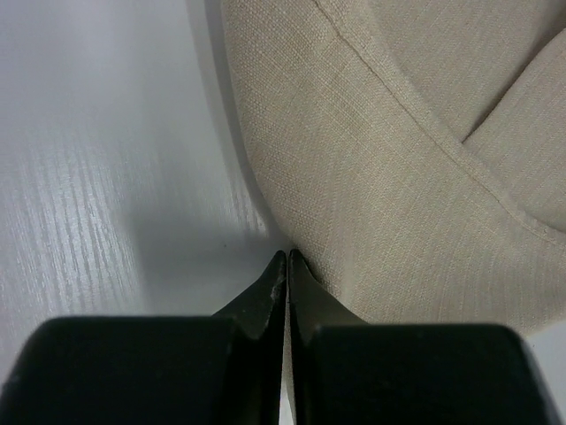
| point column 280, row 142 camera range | 13 centimeters |
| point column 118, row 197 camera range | 12 centimeters |
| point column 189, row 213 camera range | 13 centimeters |
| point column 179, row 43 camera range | 12 centimeters |
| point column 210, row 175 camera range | 13 centimeters |
